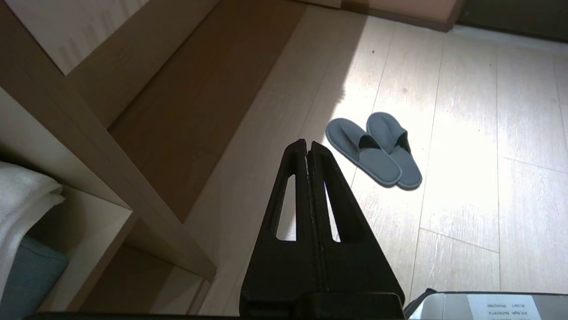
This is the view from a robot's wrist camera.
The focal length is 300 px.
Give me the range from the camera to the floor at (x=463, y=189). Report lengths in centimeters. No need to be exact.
84 cm
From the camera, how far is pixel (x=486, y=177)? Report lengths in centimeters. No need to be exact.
86 cm
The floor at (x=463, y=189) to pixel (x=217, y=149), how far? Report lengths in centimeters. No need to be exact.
73 cm
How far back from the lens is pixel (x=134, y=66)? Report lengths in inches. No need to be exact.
38 in
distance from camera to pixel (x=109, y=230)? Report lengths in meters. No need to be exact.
0.34 m
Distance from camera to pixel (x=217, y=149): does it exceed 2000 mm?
no
